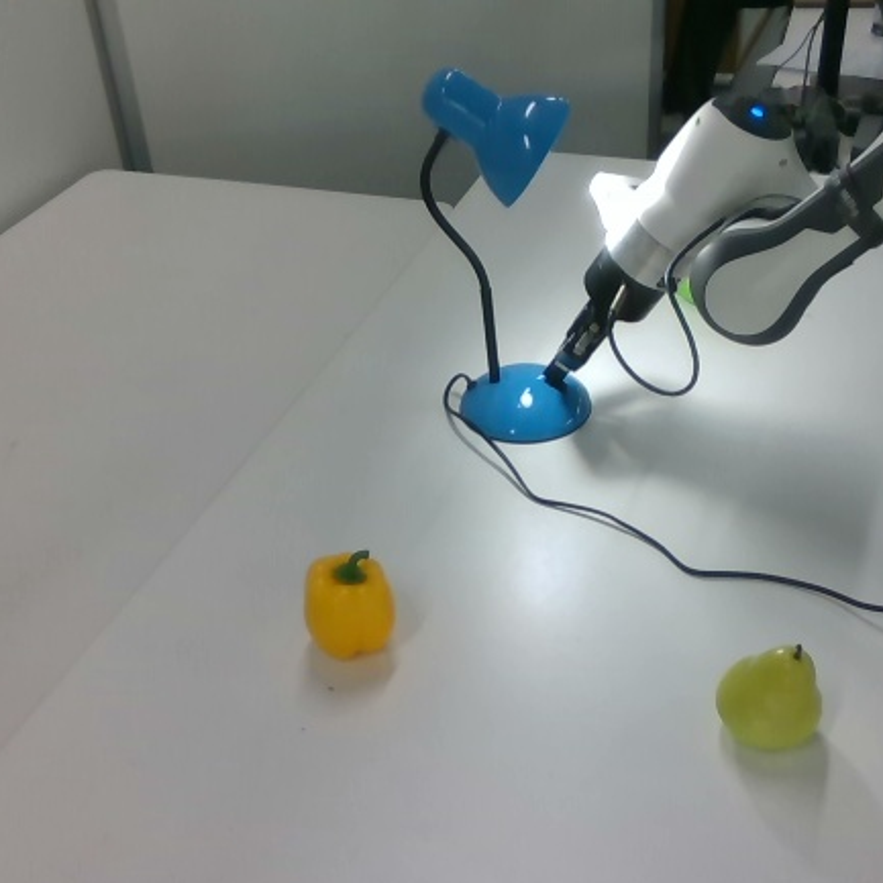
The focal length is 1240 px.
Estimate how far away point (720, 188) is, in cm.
106.6
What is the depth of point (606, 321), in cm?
119.7
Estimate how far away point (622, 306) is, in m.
1.182
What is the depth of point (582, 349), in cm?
120.6
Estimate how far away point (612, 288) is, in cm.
117.3
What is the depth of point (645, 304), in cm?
118.3
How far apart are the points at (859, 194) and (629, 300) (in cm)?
27.4
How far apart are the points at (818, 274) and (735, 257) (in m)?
0.068
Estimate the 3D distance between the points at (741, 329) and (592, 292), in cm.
20.0
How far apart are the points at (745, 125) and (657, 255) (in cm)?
13.9
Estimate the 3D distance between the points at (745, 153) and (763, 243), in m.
0.094
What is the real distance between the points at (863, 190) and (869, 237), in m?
0.038
